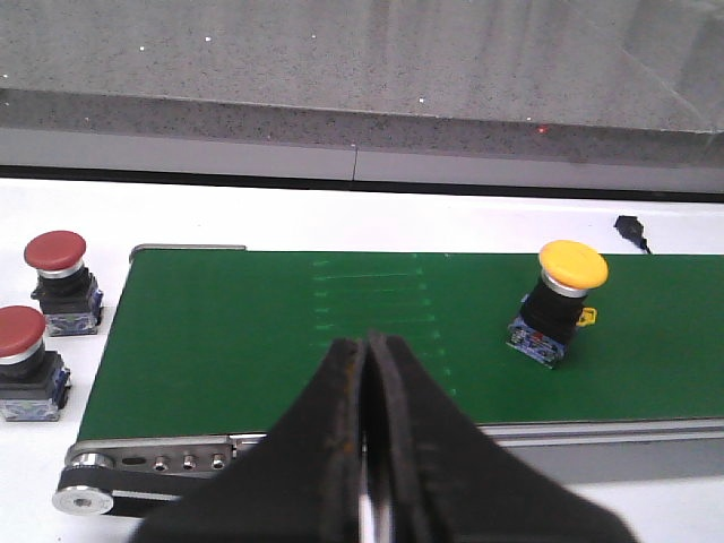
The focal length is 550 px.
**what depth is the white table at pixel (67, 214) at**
51.8 centimetres

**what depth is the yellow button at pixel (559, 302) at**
32.8 centimetres

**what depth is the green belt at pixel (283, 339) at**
34.4 centimetres

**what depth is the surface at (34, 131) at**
53.0 centimetres

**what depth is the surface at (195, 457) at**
28.7 centimetres

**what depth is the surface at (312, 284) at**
38.5 centimetres

